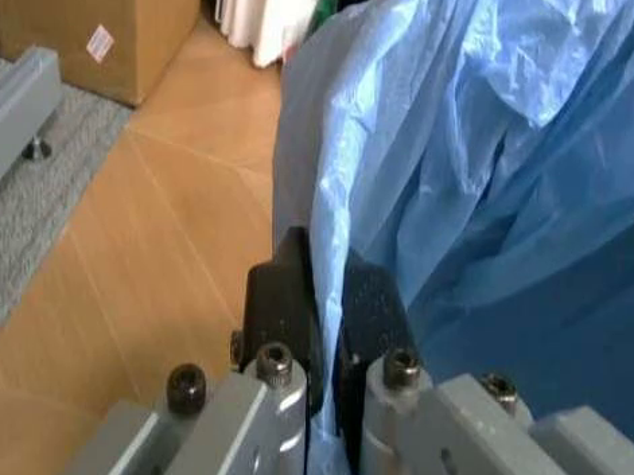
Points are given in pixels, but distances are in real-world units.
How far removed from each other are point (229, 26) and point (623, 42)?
36.82 inches

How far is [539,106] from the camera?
169 millimetres

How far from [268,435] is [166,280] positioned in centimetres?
53.5

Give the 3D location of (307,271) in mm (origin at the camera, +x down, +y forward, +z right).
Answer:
(7, 118, -3)

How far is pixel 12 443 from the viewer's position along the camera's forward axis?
0.407 metres

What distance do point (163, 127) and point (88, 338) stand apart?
0.363 m

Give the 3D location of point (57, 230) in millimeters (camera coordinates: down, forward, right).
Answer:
(-7, 570, -357)

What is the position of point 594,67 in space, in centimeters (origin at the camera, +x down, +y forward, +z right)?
(-4.6, 16.9, 10.0)

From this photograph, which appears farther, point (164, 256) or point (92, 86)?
point (92, 86)

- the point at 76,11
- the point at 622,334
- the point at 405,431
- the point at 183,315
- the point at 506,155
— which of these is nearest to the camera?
the point at 405,431

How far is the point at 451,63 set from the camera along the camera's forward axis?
157 mm

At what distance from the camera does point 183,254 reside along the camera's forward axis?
0.615 metres

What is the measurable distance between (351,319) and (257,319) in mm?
22

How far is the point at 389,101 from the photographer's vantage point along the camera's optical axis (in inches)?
5.76

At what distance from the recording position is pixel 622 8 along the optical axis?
158mm

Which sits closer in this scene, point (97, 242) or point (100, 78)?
point (97, 242)

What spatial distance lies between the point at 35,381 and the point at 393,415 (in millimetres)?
493

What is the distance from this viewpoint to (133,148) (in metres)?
0.717

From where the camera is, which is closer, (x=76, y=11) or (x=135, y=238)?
(x=135, y=238)

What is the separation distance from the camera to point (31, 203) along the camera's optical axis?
1.913 ft

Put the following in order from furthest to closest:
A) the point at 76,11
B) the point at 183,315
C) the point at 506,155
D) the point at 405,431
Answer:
1. the point at 76,11
2. the point at 183,315
3. the point at 506,155
4. the point at 405,431

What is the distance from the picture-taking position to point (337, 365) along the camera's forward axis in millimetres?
103

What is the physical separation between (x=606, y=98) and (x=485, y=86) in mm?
50
